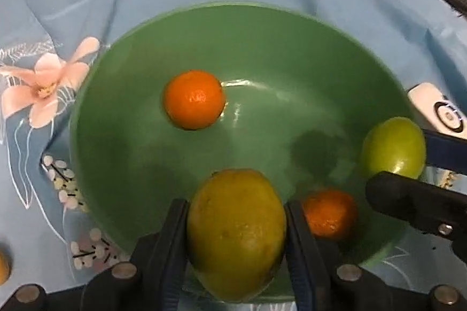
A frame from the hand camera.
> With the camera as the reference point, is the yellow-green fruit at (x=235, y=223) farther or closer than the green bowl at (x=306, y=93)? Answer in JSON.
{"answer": "closer"}
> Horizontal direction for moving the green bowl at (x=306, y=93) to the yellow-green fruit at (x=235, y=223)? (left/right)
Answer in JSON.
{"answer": "left"}
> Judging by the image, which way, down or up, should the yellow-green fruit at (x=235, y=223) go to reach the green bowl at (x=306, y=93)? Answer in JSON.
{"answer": "up"}
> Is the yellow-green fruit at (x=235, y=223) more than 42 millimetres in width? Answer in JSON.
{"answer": false}
